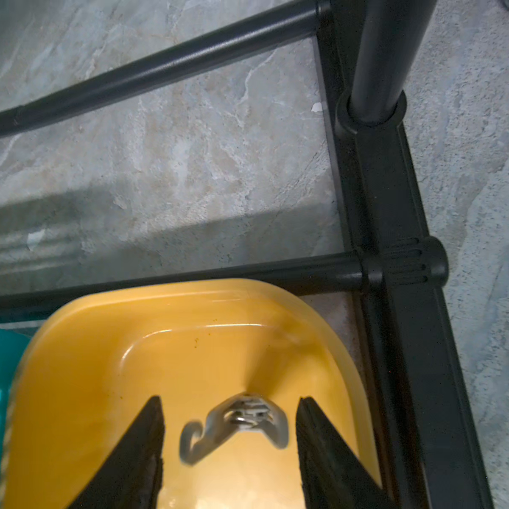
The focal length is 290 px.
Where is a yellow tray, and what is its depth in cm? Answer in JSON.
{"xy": [200, 342], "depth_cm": 18.4}
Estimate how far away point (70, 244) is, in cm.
23.7
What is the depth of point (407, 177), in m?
0.15
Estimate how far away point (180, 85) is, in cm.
23.9
